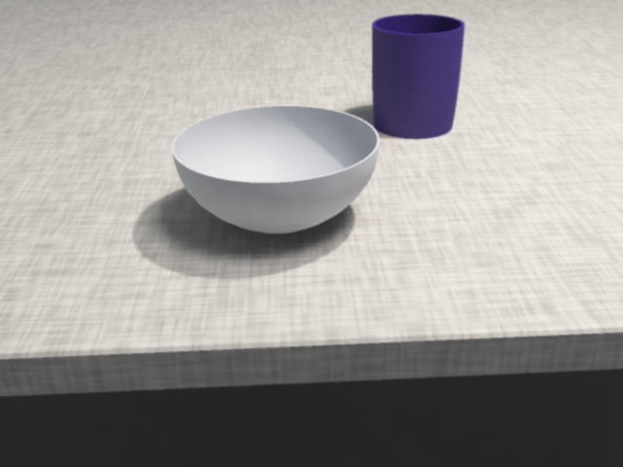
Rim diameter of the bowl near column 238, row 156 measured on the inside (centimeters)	14.0
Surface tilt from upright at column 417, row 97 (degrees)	3
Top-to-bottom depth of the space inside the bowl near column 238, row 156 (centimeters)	5.4
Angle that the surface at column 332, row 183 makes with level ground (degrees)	86
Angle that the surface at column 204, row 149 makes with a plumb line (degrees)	20
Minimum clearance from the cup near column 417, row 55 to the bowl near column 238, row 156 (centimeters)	10.5
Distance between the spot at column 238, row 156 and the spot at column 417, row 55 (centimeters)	18.0
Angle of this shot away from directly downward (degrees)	61
